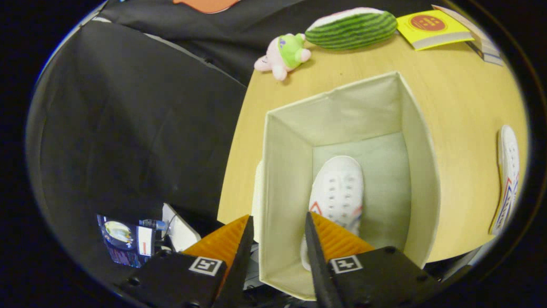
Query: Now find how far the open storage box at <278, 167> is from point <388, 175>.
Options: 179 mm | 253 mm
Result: 179 mm
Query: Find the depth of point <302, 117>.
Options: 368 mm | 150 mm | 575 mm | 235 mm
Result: 235 mm
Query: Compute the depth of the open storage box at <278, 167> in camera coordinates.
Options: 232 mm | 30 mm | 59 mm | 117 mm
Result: 232 mm
